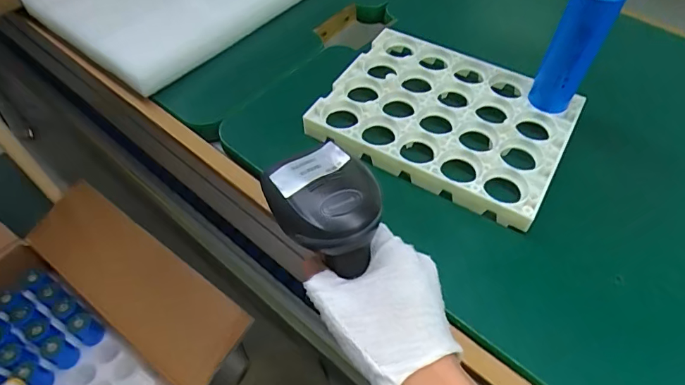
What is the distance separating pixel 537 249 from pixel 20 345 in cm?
98.5

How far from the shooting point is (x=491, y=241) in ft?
1.368

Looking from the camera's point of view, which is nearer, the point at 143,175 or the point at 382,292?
the point at 382,292

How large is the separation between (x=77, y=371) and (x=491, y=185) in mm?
906

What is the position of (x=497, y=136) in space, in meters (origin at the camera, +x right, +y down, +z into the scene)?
(0.155, -0.056, 0.447)

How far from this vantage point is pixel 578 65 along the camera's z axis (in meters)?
0.412

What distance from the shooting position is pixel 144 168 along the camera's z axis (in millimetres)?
1216

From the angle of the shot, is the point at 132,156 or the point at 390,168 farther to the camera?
the point at 132,156

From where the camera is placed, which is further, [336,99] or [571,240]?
[336,99]

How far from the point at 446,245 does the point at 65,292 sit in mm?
881

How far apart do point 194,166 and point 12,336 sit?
666 millimetres

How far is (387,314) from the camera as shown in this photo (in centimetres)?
27.3

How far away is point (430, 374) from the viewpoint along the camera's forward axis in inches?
10.22

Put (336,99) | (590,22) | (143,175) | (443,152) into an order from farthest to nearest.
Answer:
(143,175) > (336,99) > (443,152) > (590,22)

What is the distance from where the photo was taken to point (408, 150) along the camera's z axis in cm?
47.2

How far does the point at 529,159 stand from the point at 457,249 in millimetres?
122

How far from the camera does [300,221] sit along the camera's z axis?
0.277m

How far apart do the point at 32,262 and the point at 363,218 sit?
1.002 meters

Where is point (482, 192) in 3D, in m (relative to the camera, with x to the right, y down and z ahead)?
(0.126, 0.000, 0.404)

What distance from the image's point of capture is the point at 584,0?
0.364 metres

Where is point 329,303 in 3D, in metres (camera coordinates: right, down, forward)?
(-0.008, 0.070, 0.282)

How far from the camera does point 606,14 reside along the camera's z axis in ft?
1.206

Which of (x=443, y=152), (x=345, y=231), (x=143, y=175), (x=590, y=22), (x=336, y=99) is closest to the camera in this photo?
(x=345, y=231)
